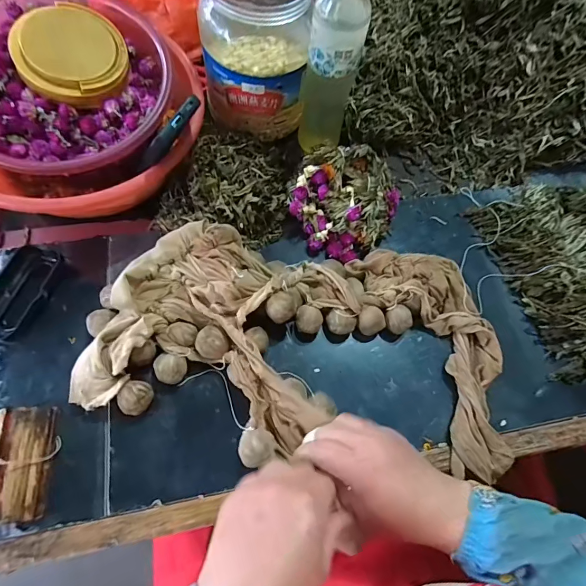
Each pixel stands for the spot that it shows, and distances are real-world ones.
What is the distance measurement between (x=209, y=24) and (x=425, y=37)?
1.014 feet

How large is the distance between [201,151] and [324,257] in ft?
0.67

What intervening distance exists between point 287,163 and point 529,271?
345 mm

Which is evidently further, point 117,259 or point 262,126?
point 262,126

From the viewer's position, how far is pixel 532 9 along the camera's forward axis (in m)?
0.49

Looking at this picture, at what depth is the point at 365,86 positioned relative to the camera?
1.770 ft

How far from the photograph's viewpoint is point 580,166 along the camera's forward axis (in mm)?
552

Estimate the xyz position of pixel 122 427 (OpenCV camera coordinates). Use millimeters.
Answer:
(-176, 139, 385)

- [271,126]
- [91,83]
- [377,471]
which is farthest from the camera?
[271,126]

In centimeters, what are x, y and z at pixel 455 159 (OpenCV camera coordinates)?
(24.3, -20.1, 56.1)

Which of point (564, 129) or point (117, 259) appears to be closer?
point (117, 259)

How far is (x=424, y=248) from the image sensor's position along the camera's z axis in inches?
19.36

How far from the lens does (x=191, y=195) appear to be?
1.516ft

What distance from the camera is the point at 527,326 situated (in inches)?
18.02

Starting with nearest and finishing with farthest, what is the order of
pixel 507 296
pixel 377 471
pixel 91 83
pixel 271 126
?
pixel 377 471, pixel 91 83, pixel 507 296, pixel 271 126

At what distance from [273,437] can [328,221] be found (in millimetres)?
260

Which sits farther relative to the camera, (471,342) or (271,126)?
(271,126)

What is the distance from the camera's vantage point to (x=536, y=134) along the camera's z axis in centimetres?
52.6

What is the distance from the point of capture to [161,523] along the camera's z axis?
0.35 meters

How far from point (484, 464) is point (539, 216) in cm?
33.3

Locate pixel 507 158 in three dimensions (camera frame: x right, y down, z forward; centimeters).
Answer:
(31.4, -19.7, 54.7)

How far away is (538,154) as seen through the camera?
1.744 ft

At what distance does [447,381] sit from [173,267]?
33.1 centimetres
